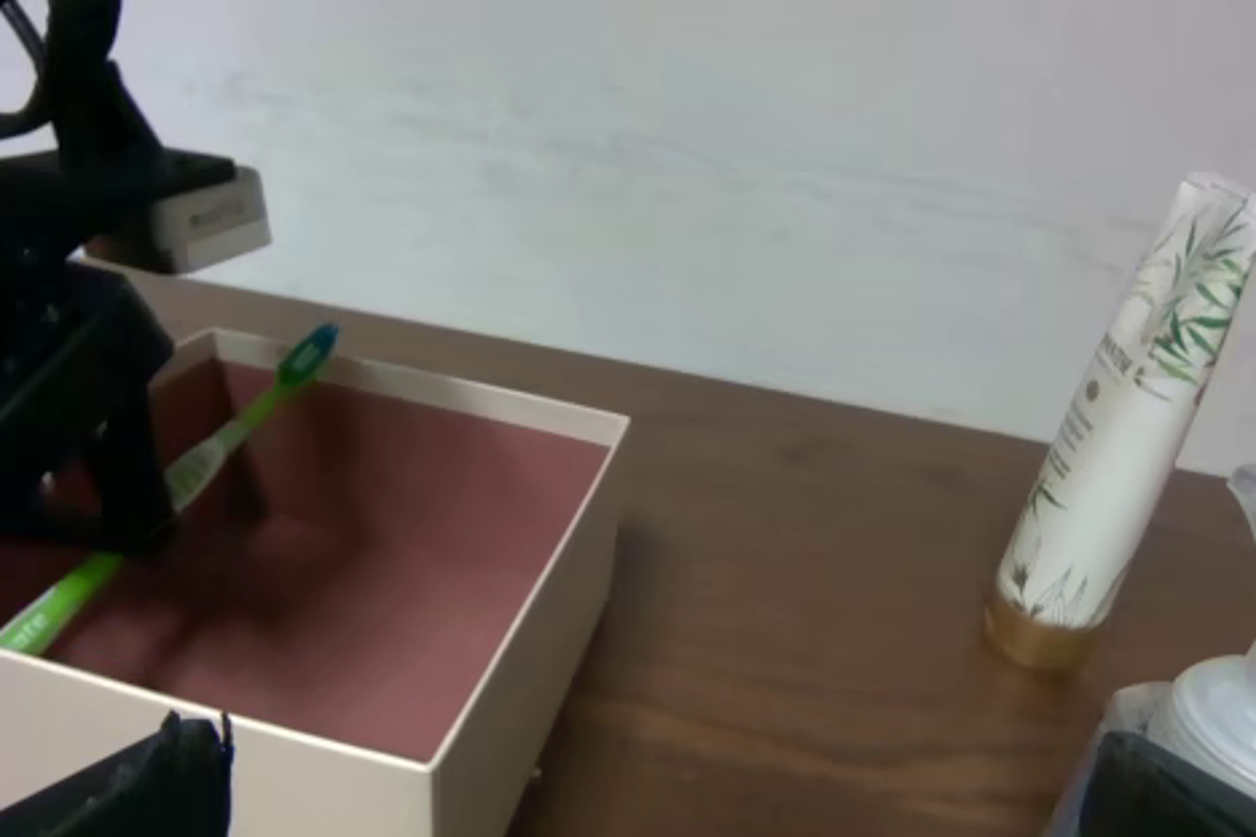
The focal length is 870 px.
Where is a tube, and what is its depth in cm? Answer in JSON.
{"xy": [1093, 497], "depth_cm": 33.5}
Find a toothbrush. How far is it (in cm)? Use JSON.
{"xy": [103, 564], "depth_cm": 27.6}
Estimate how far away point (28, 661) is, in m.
0.20
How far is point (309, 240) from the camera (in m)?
0.62
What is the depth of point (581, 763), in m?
0.31
